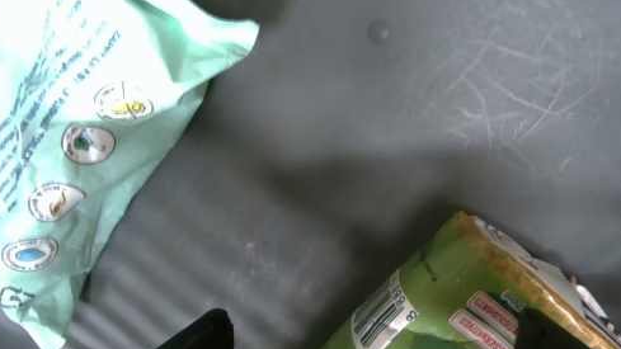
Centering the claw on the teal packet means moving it 66 mm left and 58 mm up.
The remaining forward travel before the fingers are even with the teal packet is 33 mm.
